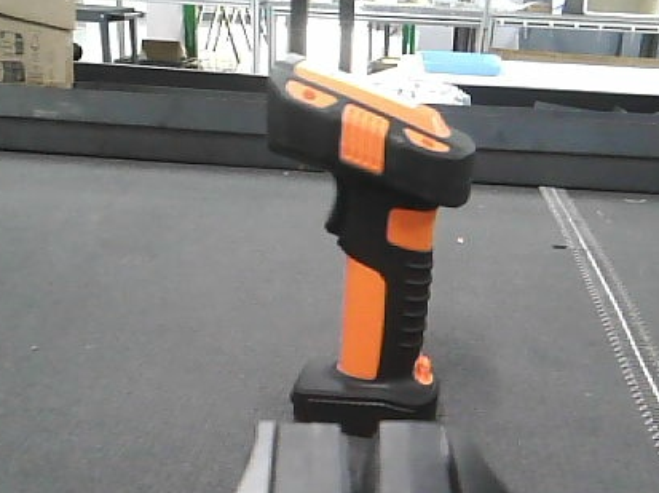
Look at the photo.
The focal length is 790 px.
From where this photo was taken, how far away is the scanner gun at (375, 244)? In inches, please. 15.4 inches
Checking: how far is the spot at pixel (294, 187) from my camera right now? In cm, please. 86.9 centimetres
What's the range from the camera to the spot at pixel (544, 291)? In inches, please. 24.1 inches
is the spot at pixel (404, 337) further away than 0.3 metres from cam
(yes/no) yes
